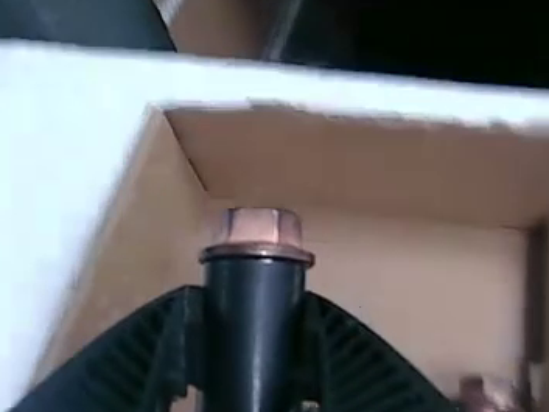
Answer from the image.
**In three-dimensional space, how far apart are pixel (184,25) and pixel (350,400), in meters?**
1.152m.

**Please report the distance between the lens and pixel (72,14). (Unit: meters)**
1.066m.

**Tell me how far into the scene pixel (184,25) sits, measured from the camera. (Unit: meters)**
1.191m.

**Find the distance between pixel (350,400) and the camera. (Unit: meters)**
0.101m.

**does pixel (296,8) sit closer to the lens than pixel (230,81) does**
No.

